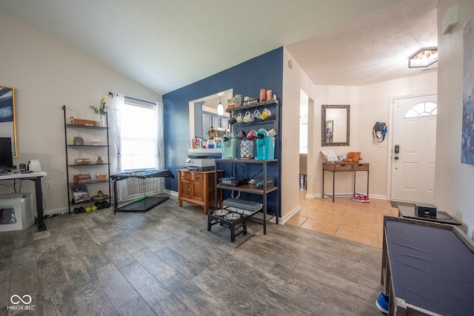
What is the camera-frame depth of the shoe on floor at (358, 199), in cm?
368.5
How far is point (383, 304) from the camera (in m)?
1.022
